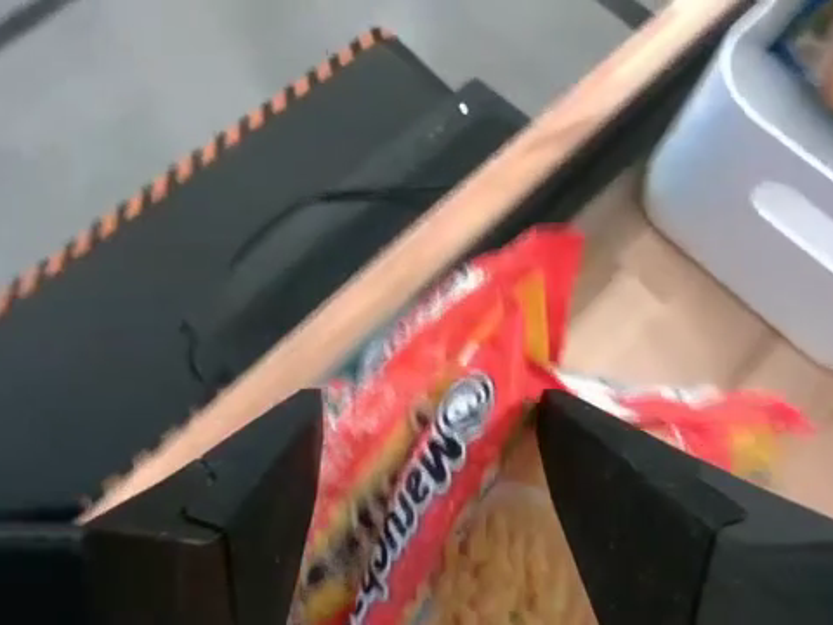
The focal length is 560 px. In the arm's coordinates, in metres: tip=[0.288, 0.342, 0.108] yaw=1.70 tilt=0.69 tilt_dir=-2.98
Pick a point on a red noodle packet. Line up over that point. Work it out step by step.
Red noodle packet: pixel (441, 419)
Spot straight below the gripper: (437, 419)
Gap right in the image ≈ 0.001 m
Gap up in the image ≈ 0.000 m
Image right, in the arm's axes = (cos(yaw), sin(yaw)) = (cos(1.70), sin(1.70)) = (-0.129, 0.992)
Image up, in the arm's axes = (-sin(yaw), cos(yaw)) = (-0.992, -0.129)
Move = gap right * image right + gap up * image up = 0.001 * (-0.129, 0.992) + 0.000 * (-0.992, -0.129) = (0.000, 0.001) m
Goal = tip + move = (0.288, 0.342) + (0.000, 0.001) = (0.288, 0.343) m
Distance to move = sqrt(0.000^2 + 0.001^2) = 0.001 m
Lined up already (within 0.02 m)? 0.001 < 0.02, so yes
